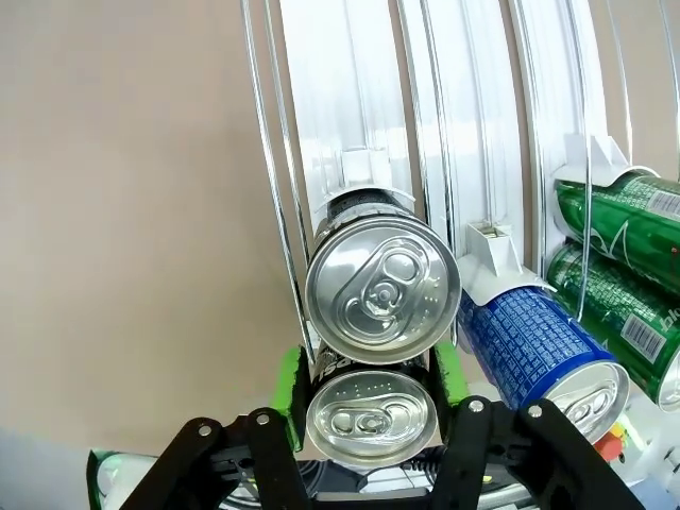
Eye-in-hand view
The camera is separated from pixel <353, 150> by 0.215 m.
Pixel <470, 54> sits 0.203 m from the camera.
In this image, the depth of pixel <99, 412> is roughly 0.303 m.
Pixel <99, 412> lies at a distance from pixel <336, 444> of about 0.295 m.
From the lens, pixel <336, 444> is about 0.141 m away.
Pixel <206, 349> and pixel <279, 17> are 0.239 m apart.
From where the picture was taken, pixel <417, 242> is about 0.120 m away.
